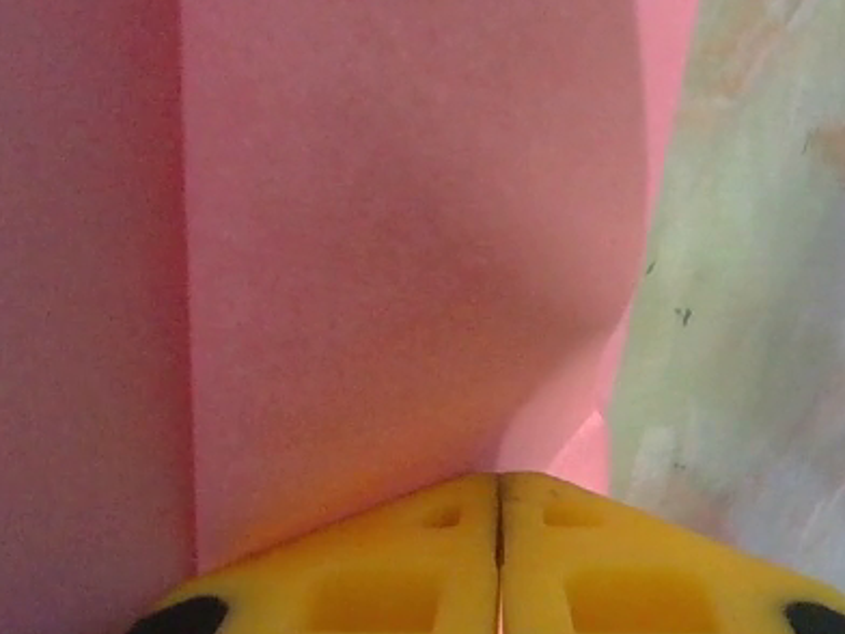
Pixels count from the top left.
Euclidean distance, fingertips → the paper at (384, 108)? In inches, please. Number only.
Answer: 1.8
